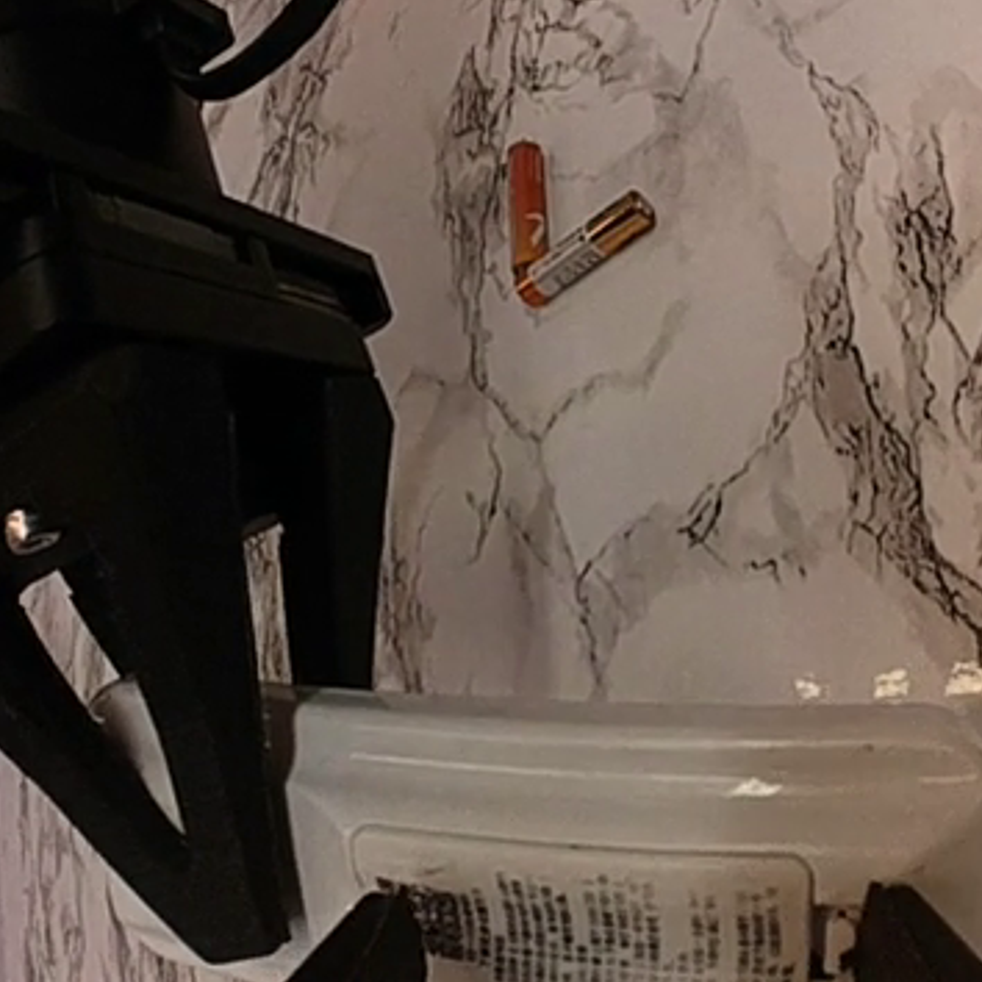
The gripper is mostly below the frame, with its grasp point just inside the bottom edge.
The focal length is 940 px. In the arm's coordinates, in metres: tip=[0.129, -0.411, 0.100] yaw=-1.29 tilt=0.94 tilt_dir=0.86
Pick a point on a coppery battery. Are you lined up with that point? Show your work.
Coppery battery: at (625, 217)
Where the gripper would land if it went straight down: (662, 932)
Offset right in the image ≈ -0.060 m
Offset up in the image ≈ 0.153 m
Image right, in the arm's axes = (cos(yaw), sin(yaw)) = (cos(-1.29), sin(-1.29)) = (0.277, -0.961)
Image up, in the arm's axes = (-sin(yaw), cos(yaw)) = (0.961, 0.277)
Move = offset right * image right + offset up * image up = -0.060 * (0.277, -0.961) + 0.153 * (0.961, 0.277) = (0.130, 0.100) m
Goal = tip + move = (0.129, -0.411) + (0.130, 0.100) = (0.259, -0.311) m
Distance to move = sqrt(0.130^2 + 0.100^2) = 0.164 m
Lined up (within 0.02 m)? 0.164 >= 0.02, so no
